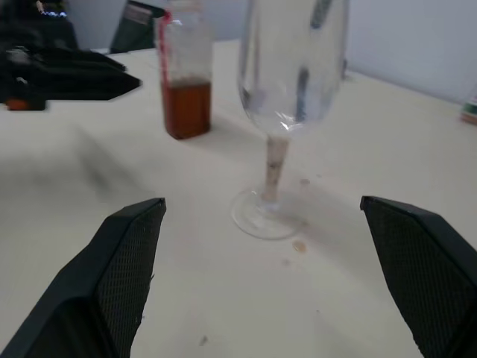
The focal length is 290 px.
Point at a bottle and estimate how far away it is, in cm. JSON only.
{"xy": [184, 41], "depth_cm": 29.9}
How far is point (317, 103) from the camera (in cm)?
18.5
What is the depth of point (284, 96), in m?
0.182
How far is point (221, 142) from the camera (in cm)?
36.0
